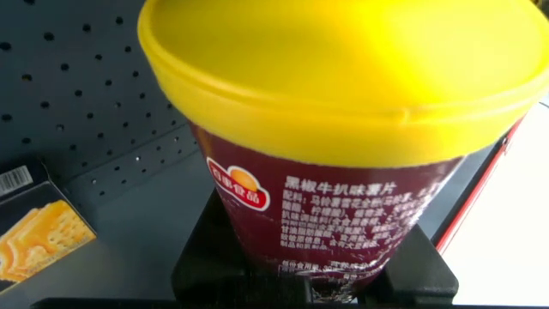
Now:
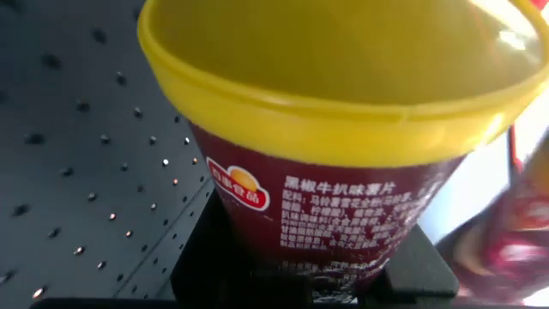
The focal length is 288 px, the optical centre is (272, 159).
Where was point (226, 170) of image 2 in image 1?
on the gripper
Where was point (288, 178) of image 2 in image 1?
on the gripper
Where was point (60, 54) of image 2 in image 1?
out of view
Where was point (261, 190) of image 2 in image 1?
on the gripper
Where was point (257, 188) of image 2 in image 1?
on the gripper
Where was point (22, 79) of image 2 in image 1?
out of view
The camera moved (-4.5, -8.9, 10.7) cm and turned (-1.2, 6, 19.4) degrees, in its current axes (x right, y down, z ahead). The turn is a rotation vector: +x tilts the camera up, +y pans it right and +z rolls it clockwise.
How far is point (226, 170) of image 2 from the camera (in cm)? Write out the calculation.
Same point in image 1: it moves with the camera, so can't triangulate
Depth by eye ≈ 4.8 cm
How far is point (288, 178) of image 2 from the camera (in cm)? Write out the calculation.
Same point in image 1: it moves with the camera, so can't triangulate
Depth by eye ≈ 4.3 cm
